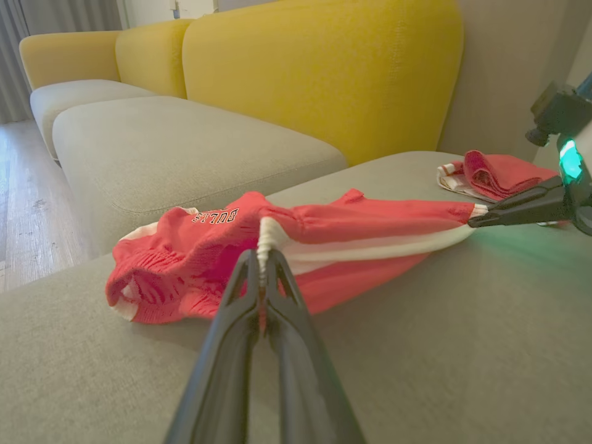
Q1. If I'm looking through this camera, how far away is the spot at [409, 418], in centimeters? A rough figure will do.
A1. 17 cm

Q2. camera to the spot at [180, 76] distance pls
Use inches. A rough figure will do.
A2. 57 in

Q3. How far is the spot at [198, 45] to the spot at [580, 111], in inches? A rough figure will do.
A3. 53 in

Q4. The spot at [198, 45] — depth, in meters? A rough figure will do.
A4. 1.24 m

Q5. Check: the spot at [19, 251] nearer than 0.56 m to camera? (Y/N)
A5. N

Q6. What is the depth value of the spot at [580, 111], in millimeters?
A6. 232 mm

